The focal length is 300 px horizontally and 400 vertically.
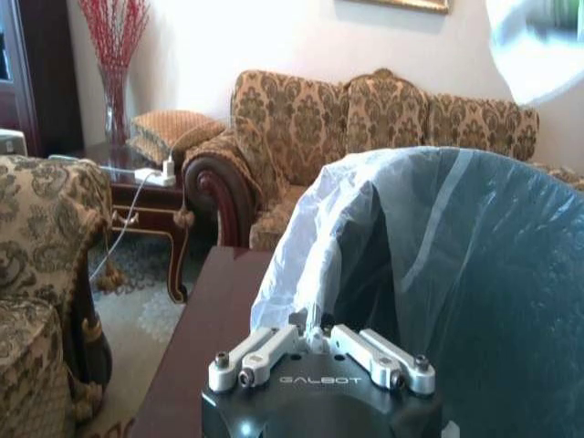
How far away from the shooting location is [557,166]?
2333 millimetres

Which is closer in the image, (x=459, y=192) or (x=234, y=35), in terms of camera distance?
(x=459, y=192)

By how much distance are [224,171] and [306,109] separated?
2.499 feet

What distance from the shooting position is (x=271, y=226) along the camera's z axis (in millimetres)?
1417

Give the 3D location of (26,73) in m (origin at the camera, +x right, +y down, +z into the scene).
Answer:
(-1.593, -0.652, 1.730)

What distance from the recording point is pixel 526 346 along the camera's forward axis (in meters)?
0.223

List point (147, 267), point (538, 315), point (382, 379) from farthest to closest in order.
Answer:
point (147, 267) > point (538, 315) > point (382, 379)

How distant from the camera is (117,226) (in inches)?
58.29

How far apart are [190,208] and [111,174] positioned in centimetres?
46.8

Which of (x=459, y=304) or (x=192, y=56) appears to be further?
(x=192, y=56)

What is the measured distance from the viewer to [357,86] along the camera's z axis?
6.439 feet

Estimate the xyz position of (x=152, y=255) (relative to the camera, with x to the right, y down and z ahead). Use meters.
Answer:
(-0.940, 0.169, 1.928)

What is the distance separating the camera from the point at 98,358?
104.3cm

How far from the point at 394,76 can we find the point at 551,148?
1.361m

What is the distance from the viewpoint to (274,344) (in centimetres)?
15.3

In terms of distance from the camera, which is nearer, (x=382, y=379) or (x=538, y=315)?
(x=382, y=379)

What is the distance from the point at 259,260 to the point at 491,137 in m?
1.794

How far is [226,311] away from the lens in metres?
0.728

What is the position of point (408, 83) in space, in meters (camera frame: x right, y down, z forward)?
(0.779, -0.721, 2.056)

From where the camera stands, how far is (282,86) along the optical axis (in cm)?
190.3

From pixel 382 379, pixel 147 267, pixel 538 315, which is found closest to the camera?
pixel 382 379

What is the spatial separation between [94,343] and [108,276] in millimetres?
180

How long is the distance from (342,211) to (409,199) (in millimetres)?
53
